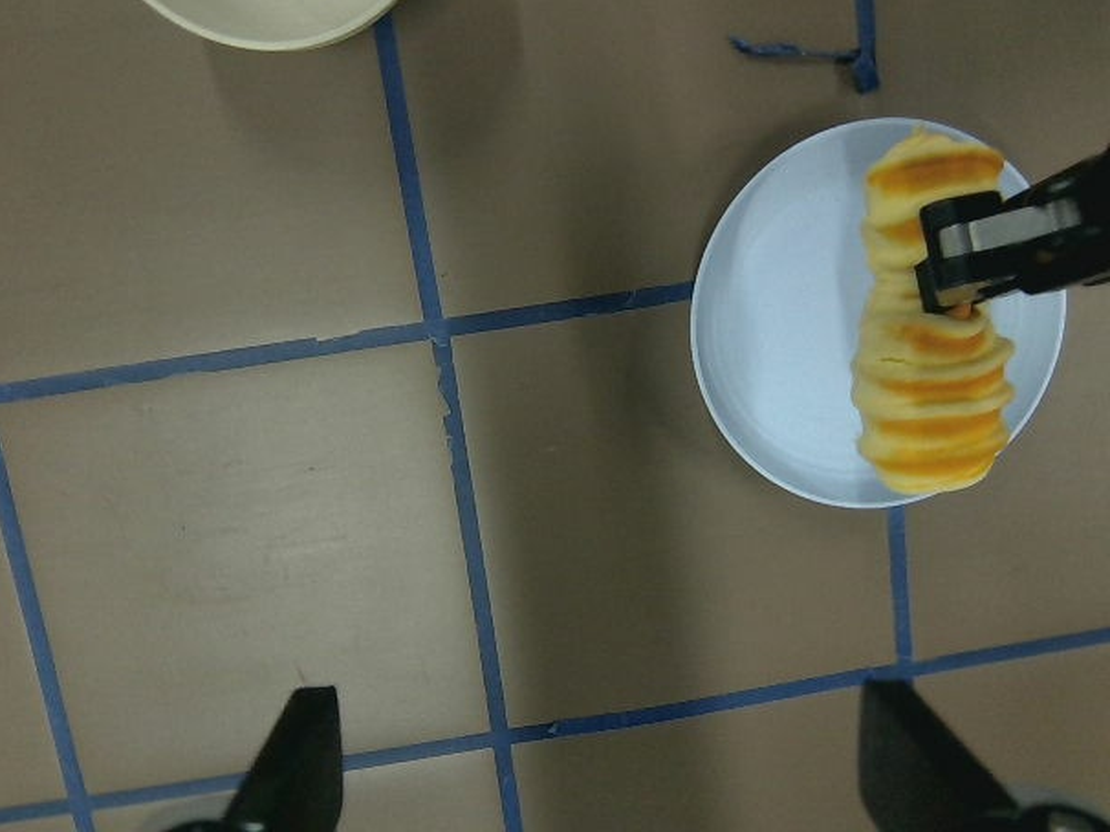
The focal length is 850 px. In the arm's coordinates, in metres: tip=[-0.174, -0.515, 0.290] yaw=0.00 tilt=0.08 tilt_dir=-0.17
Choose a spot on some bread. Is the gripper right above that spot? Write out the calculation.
Bread: pixel (925, 383)
Spot straight below the gripper: (513, 432)
Gap right in the image ≈ 0.168 m
Gap up in the image ≈ 0.034 m
Image right, in the arm's axes = (cos(yaw), sin(yaw)) = (cos(0.00), sin(0.00)) = (1.000, 0.000)
Image up, in the arm's axes = (-sin(yaw), cos(yaw)) = (0.000, 1.000)
Move = gap right × image right + gap up × image up = 0.168 × (1.000, 0.000) + 0.034 × (0.000, 1.000) = (0.168, 0.034) m
Target = tip + move = (-0.174, -0.515) + (0.168, 0.034) = (-0.006, -0.481) m
Distance to move = √(0.168² + 0.034²) = 0.171 m
Lined up (within 0.02 m)? 0.171 ≥ 0.02, so no
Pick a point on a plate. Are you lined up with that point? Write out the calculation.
Plate: pixel (781, 338)
Spot straight below the gripper: (513, 432)
Gap right in the image ≈ 0.145 m
Gap up in the image ≈ 0.048 m
Image right, in the arm's axes = (cos(yaw), sin(yaw)) = (cos(0.00), sin(0.00)) = (1.000, 0.000)
Image up, in the arm's axes = (-sin(yaw), cos(yaw)) = (0.000, 1.000)
Move = gap right × image right + gap up × image up = 0.145 × (1.000, 0.000) + 0.048 × (0.000, 1.000) = (0.145, 0.048) m
Target = tip + move = (-0.174, -0.515) + (0.145, 0.048) = (-0.029, -0.467) m
Distance to move = √(0.145² + 0.048²) = 0.153 m
Lined up (within 0.02 m)? 0.153 ≥ 0.02, so no
